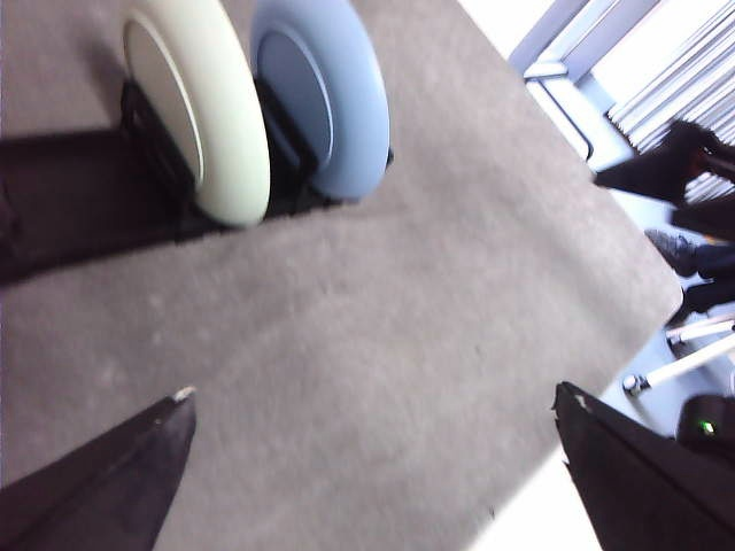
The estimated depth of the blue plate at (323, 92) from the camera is 39.0 centimeters.
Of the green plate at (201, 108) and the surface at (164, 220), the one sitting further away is the surface at (164, 220).
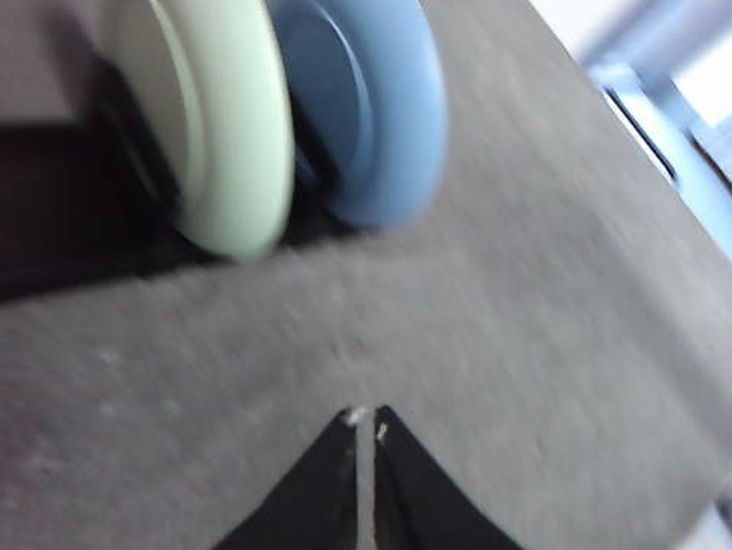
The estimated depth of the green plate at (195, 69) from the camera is 30.4 centimeters.
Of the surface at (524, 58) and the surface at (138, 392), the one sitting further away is the surface at (524, 58).
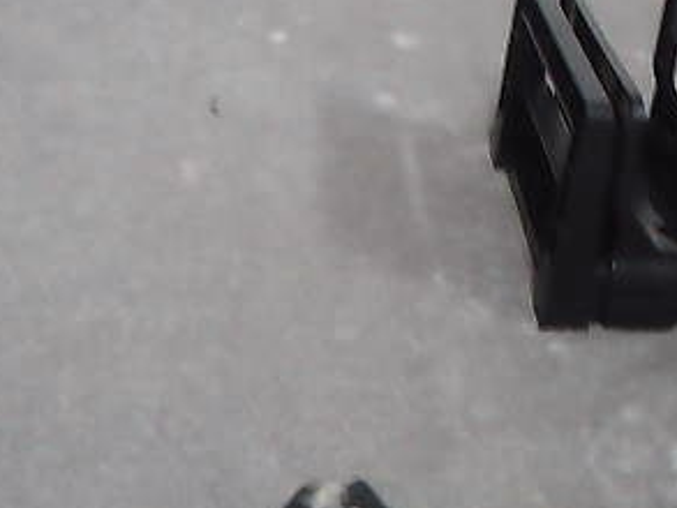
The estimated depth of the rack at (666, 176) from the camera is 39.9 centimeters.
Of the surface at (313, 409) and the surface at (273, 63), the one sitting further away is the surface at (273, 63).
